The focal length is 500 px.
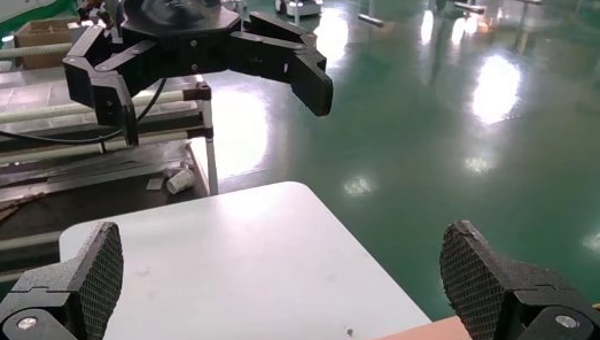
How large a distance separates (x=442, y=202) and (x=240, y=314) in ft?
6.113

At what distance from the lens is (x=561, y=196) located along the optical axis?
253.2 centimetres

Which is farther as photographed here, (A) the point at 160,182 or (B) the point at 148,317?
(A) the point at 160,182

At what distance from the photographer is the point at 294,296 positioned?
794mm

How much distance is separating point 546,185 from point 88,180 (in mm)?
2170

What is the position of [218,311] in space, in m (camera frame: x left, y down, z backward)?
(0.128, 0.222, -0.761)

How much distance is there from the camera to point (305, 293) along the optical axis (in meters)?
0.802

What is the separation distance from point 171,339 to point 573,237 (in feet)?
6.738

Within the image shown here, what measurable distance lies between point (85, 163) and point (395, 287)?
146.8 cm

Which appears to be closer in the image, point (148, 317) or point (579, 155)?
point (148, 317)

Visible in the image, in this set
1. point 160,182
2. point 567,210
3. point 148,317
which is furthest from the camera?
point 567,210

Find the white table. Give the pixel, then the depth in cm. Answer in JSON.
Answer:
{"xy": [239, 275], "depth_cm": 83.8}

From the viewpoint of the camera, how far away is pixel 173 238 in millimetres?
926

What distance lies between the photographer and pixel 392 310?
774 mm

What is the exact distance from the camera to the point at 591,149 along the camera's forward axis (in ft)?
9.697

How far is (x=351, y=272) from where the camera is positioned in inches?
33.46

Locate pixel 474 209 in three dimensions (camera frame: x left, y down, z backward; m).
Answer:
(-0.802, 0.190, -2.416)

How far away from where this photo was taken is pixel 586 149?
9.696 ft
